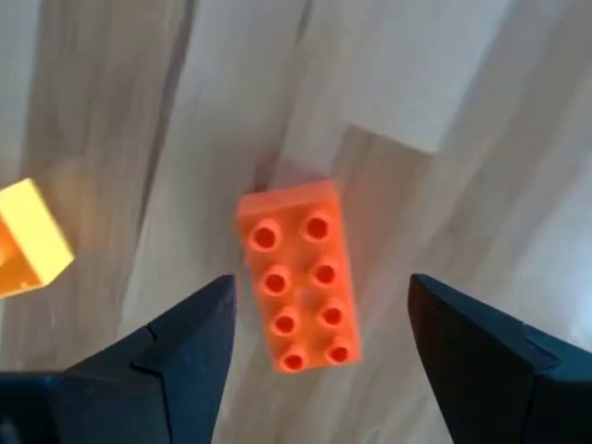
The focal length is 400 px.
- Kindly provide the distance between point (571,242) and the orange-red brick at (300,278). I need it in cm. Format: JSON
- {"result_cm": 11.0}
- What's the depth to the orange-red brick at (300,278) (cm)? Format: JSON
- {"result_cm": 12.0}
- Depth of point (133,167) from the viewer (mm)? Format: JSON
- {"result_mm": 134}
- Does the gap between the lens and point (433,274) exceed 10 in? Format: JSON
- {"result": false}
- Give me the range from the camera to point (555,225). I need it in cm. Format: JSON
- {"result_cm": 15.0}
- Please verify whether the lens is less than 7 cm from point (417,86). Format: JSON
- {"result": false}
